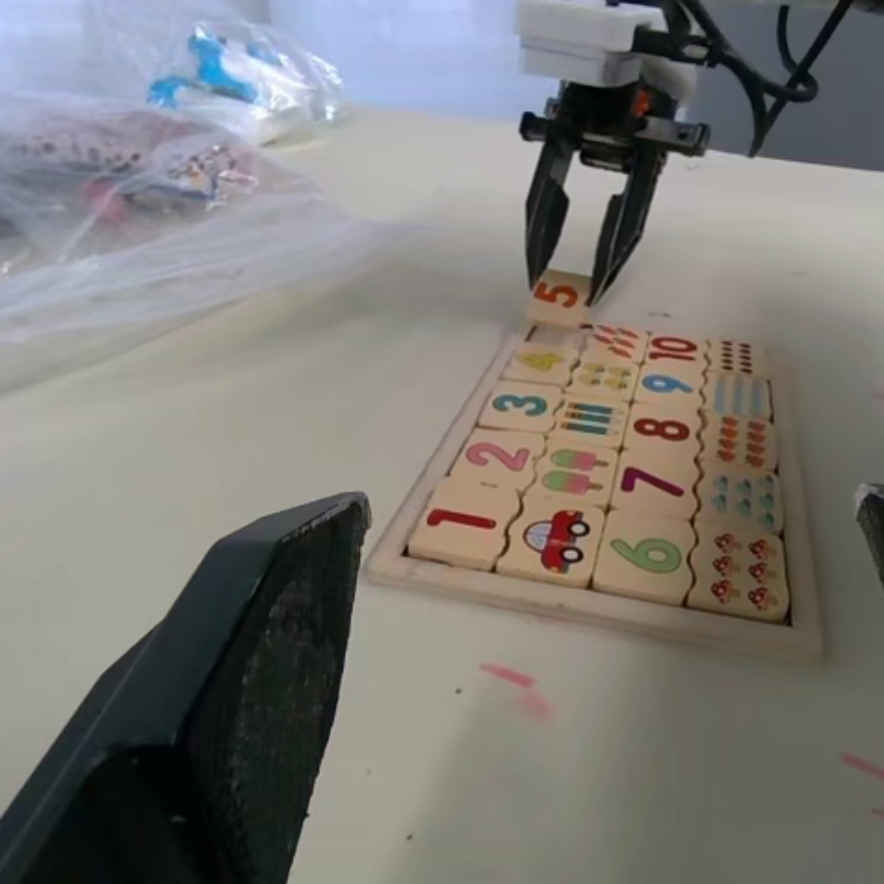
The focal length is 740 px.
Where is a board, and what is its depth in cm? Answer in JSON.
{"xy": [792, 637], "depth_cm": 20.4}
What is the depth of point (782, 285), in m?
0.442
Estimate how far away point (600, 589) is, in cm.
21.6
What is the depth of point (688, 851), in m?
0.154
